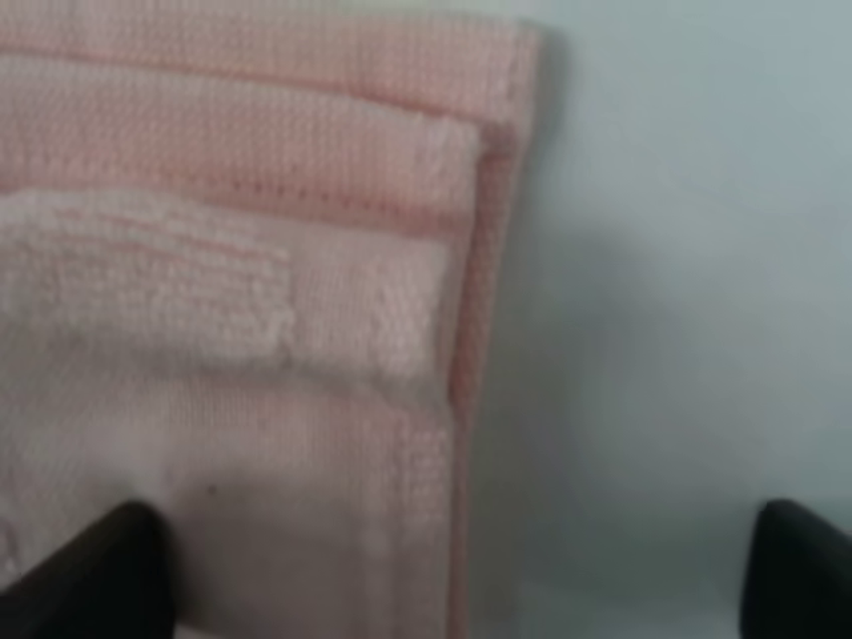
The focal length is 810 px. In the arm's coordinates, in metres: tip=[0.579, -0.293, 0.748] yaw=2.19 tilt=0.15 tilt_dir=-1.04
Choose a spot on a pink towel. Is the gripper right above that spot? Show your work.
Pink towel: pixel (466, 69)
Spot straight below the gripper: (446, 525)
Gap right in the picture ≈ 0.000 m
Gap up in the picture ≈ 0.064 m
Picture right, in the arm's axes = (cos(yaw), sin(yaw)) = (cos(2.19), sin(2.19)) = (-0.580, 0.814)
Picture up, in the arm's axes = (-sin(yaw), cos(yaw)) = (-0.814, -0.580)
Move = gap right × picture right + gap up × picture up = 0.000 × (-0.580, 0.814) + 0.064 × (-0.814, -0.580) = (-0.052, -0.037) m
Target = tip + move = (0.579, -0.293) + (-0.052, -0.037) = (0.527, -0.330) m
Distance to move = √((-0.052)² + (-0.037)²) = 0.064 m
Lined up (within 0.02 m)? 0.064 ≥ 0.02, so no
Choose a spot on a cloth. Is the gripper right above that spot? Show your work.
Cloth: pixel (191, 92)
Spot straight below the gripper: (446, 525)
Gap right in the picture ≈ -0.036 m
Gap up in the picture ≈ 0.060 m
Picture right, in the arm's axes = (cos(yaw), sin(yaw)) = (cos(2.19), sin(2.19)) = (-0.580, 0.814)
Picture up, in the arm's axes = (-sin(yaw), cos(yaw)) = (-0.814, -0.580)
Move = gap right × picture right + gap up × picture up = -0.036 × (-0.580, 0.814) + 0.060 × (-0.814, -0.580) = (-0.028, -0.064) m
Target = tip + move = (0.579, -0.293) + (-0.028, -0.064) = (0.551, -0.357) m
Distance to move = √((-0.028)² + (-0.064)²) = 0.070 m
Lined up (within 0.02 m)? 0.070 ≥ 0.02, so no
